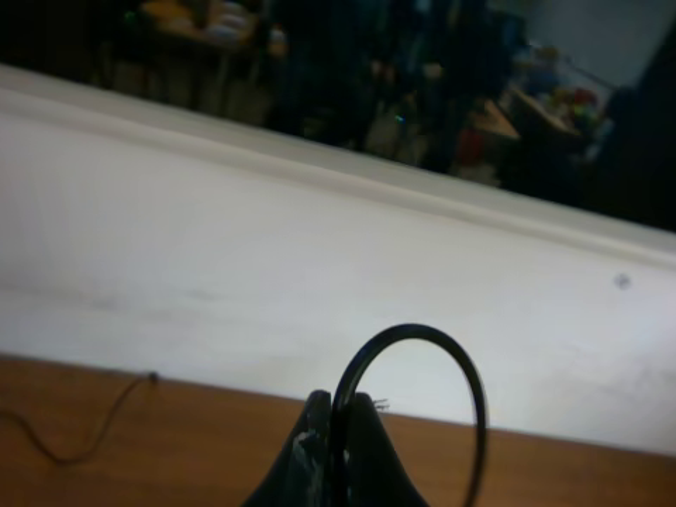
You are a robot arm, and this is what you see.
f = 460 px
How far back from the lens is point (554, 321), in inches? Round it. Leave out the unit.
25
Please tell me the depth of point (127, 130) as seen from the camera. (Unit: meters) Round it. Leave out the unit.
0.47
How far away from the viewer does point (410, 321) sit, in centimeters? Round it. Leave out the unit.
62
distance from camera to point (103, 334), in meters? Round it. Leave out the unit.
0.63
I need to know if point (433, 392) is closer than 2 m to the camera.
yes
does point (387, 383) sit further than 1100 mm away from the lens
no
